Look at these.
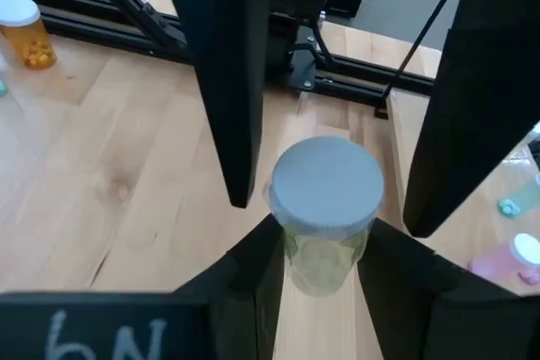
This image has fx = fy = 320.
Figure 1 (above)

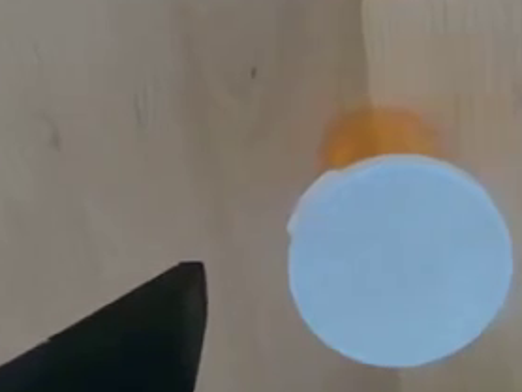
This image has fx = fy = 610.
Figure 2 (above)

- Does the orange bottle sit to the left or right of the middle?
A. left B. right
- B
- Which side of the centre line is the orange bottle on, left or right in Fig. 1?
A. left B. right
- A
